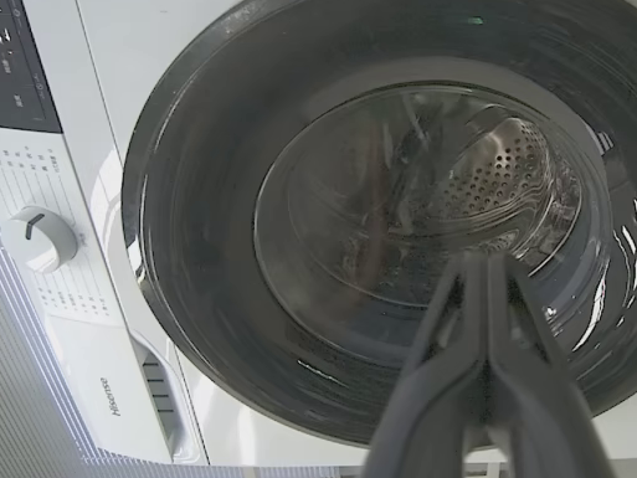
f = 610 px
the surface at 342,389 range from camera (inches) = 22.9
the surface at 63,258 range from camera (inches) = 21.4
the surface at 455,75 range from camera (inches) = 15.4
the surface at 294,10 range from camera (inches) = 13.9
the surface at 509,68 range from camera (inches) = 14.8
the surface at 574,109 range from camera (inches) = 15.3
